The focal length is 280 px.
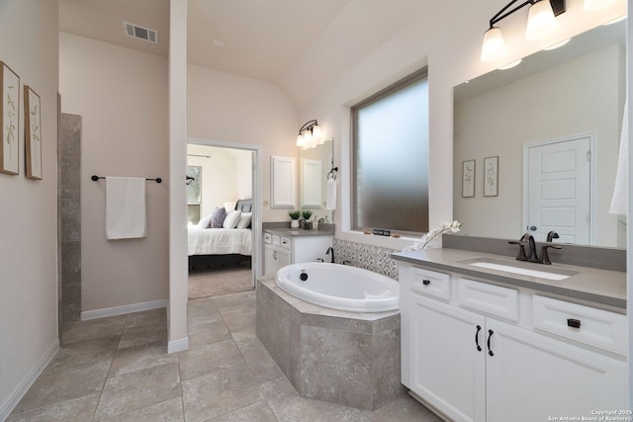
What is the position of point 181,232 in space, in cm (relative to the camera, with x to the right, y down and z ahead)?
(-108, 17, 220)

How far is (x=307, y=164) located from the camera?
13.1ft

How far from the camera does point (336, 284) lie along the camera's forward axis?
2.77 meters

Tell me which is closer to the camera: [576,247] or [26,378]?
[576,247]

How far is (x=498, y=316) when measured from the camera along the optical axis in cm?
118

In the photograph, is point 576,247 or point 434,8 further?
point 434,8

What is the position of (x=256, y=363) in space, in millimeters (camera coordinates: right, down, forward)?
(-445, 1132, 2045)

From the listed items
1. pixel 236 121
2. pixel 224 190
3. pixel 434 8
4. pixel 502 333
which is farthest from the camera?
pixel 224 190

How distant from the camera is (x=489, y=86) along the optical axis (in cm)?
180

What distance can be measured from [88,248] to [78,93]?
1.62 meters

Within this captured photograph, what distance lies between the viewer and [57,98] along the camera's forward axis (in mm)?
2303

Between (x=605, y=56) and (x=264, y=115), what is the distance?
3500 mm

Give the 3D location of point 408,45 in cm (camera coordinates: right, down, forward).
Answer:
(79, -141, 235)

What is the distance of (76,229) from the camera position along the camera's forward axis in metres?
2.84

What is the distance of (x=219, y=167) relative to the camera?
6.98 m

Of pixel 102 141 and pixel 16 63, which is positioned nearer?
pixel 16 63

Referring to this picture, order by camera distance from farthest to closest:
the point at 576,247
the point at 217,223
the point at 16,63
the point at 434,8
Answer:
1. the point at 217,223
2. the point at 434,8
3. the point at 16,63
4. the point at 576,247

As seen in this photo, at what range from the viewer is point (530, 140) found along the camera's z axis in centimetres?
158

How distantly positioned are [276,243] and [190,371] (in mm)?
1834

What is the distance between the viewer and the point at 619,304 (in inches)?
33.7

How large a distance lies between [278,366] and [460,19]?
2.78 meters

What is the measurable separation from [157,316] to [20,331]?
136 centimetres

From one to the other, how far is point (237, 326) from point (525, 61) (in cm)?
301
